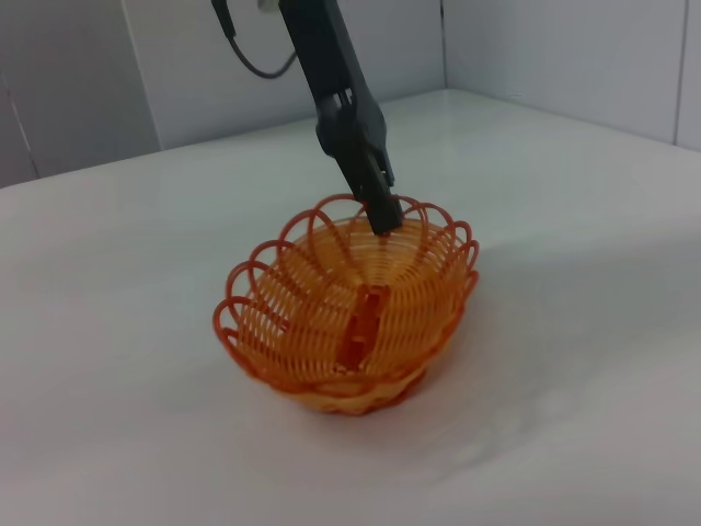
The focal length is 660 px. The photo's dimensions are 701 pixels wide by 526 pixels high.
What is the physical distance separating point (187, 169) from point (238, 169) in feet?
0.211

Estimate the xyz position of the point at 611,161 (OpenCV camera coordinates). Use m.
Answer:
(0.223, -0.091, 0.587)

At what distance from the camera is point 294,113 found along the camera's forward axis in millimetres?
882

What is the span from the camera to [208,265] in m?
0.492

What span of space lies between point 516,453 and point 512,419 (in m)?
0.022

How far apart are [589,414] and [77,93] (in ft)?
2.463

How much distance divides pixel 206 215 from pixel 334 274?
9.21 inches

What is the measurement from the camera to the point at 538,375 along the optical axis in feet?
1.063

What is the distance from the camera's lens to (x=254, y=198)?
0.616 meters

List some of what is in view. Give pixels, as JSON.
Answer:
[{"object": "flat orange bar", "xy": [362, 322]}]

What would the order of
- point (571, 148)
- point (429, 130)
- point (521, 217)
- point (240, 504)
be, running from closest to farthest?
1. point (240, 504)
2. point (521, 217)
3. point (571, 148)
4. point (429, 130)

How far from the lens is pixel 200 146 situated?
0.818 m

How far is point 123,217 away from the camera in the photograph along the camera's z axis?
0.613 m

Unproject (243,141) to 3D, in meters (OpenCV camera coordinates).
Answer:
(-0.140, -0.151, 0.817)

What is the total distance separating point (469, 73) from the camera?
0.886m

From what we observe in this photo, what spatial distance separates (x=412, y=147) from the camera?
0.700 m

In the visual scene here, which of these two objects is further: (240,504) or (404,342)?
(404,342)

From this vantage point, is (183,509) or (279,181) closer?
(183,509)
